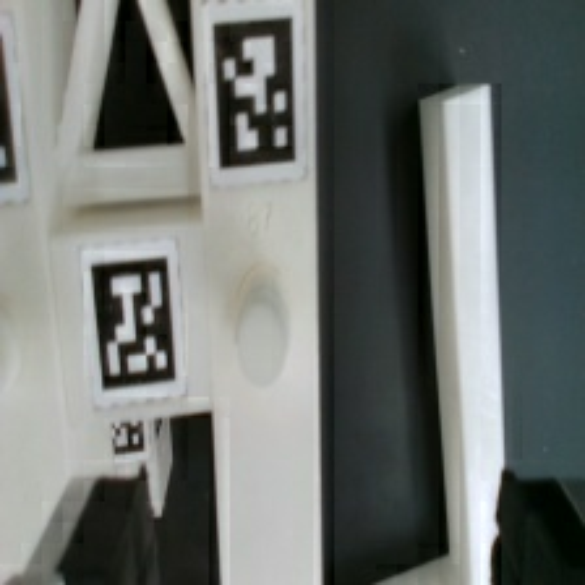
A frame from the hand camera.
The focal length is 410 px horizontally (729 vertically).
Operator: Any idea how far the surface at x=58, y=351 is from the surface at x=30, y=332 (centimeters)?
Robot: 0.7 centimeters
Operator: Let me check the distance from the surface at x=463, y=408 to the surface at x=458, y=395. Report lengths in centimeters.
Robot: 0.4 centimeters
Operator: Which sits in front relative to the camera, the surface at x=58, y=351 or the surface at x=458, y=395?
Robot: The surface at x=58, y=351
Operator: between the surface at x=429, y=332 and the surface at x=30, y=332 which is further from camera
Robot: The surface at x=429, y=332
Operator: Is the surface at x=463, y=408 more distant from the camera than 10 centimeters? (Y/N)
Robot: Y
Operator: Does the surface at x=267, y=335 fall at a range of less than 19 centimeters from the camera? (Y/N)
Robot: Y
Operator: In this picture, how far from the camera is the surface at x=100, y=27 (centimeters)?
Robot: 11.0 centimeters
